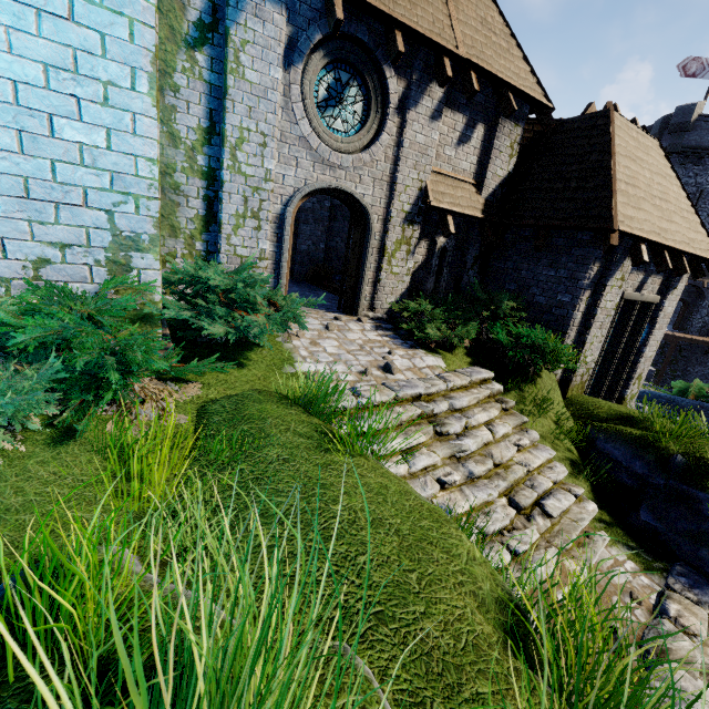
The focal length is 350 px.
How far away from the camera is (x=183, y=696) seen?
3.58 feet

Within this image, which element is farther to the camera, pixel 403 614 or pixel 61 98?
pixel 61 98

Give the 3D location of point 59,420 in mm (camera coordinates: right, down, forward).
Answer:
(-2425, 541, 2912)

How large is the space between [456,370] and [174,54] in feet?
24.3

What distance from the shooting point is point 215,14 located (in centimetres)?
584

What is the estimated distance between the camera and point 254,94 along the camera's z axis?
20.7ft

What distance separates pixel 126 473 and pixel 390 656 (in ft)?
7.54

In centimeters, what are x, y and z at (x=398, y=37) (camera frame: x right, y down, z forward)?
(84, -611, 682)

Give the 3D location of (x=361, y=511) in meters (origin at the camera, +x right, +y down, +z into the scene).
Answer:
(0.05, 1.18, 2.66)

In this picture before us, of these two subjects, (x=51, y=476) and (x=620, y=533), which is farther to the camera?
(x=620, y=533)

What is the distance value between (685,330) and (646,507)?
36.1 m

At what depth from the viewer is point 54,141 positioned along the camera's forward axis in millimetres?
3301

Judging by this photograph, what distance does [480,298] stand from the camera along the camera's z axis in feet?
31.6

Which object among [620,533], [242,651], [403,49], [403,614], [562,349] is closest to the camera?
[242,651]

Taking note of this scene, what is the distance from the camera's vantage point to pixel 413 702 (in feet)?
5.14

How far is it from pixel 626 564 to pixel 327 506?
570 centimetres

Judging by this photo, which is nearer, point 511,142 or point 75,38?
point 75,38

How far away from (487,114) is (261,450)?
10163 millimetres

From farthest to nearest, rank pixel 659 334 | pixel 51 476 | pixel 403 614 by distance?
pixel 659 334
pixel 51 476
pixel 403 614

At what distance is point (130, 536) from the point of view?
7.60 feet

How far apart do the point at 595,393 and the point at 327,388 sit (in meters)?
10.5

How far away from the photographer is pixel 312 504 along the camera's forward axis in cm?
262

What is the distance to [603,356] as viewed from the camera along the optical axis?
10703 mm
